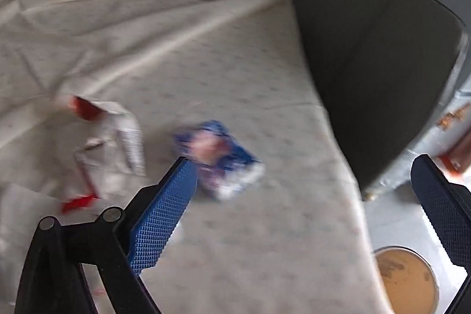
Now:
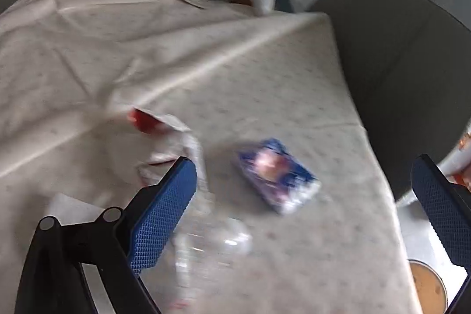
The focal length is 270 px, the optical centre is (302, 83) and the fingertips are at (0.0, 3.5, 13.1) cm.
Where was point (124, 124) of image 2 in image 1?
[70, 113]
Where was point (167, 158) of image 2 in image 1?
[99, 141]
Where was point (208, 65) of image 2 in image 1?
[157, 51]
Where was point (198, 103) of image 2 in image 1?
[143, 89]
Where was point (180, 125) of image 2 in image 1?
[119, 110]
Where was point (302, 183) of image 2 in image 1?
[242, 166]
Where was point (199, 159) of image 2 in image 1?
[136, 143]
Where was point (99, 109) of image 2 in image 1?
[50, 101]
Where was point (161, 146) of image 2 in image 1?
[96, 131]
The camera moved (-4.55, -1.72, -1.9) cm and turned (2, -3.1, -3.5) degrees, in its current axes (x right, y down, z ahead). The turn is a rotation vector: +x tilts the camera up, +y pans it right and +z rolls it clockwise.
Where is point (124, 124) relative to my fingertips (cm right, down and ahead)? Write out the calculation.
In image 1: (70, 113)
Lens distortion: too large to triangulate
Estimated depth ≈ 23.4 cm
Right of the camera ≈ -18.5 cm
Down from the camera ≈ 4.2 cm
From the fingertips = (right, down, depth) − fingertips = (-18.5, 4.2, 23.4) − (0.0, 3.5, 13.1) = (-18.5, 0.7, 10.3) cm
Is that point where the fingertips would close? no
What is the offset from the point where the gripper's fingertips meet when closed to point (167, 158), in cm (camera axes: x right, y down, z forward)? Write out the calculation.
In image 1: (99, 141)
Lens distortion: too large to triangulate
Estimated depth ≈ 20.0 cm
Right of the camera ≈ -11.3 cm
Down from the camera ≈ 6.3 cm
From the fingertips = (right, down, depth) − fingertips = (-11.3, 6.3, 20.0) − (0.0, 3.5, 13.1) = (-11.3, 2.8, 6.9) cm
Is that point where the fingertips would close? no
